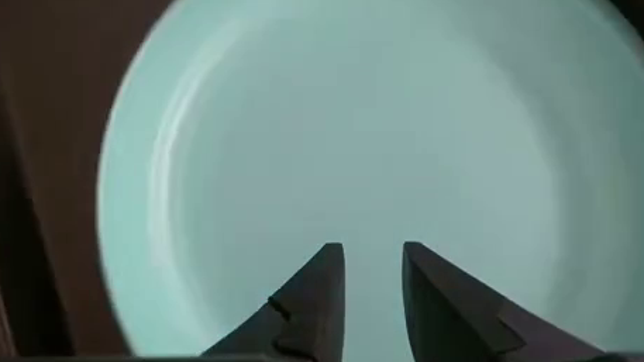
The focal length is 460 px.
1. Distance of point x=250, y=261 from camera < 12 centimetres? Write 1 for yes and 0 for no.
0
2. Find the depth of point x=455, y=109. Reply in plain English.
Point x=455, y=109 lies at roughly 23.3 centimetres from the camera.
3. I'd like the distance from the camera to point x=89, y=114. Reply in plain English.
Point x=89, y=114 appears at a camera distance of 22.1 centimetres.
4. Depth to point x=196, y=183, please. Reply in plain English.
Point x=196, y=183 has a depth from the camera of 21.0 centimetres.
